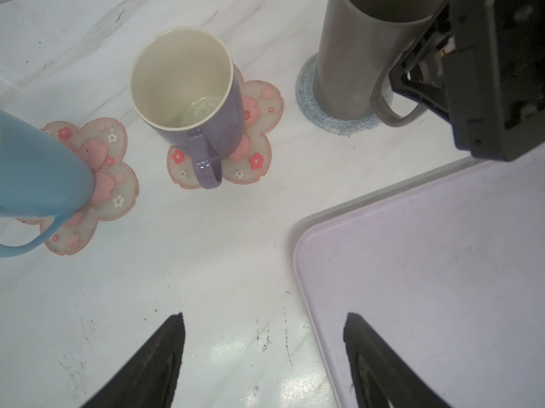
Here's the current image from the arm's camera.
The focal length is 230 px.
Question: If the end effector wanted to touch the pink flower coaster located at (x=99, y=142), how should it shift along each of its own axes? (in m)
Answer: 0.199 m left, 0.020 m up, 0.212 m forward.

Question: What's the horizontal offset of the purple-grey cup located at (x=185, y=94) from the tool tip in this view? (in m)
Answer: 0.086 m left.

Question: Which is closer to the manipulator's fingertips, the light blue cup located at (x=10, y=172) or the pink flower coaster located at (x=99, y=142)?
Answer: The light blue cup.

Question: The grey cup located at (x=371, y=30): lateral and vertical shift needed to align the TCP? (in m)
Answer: 0.069 m right, 0.112 m up.

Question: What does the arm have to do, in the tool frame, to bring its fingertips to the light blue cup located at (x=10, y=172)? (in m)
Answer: 0.191 m left, 0.027 m up, 0.100 m forward.

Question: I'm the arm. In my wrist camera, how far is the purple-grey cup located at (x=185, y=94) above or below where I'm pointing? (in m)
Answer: 0.070 m up.

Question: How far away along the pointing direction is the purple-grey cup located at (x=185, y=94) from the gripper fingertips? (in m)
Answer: 0.207 m.

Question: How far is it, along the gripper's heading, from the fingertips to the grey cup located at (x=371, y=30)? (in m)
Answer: 0.115 m.

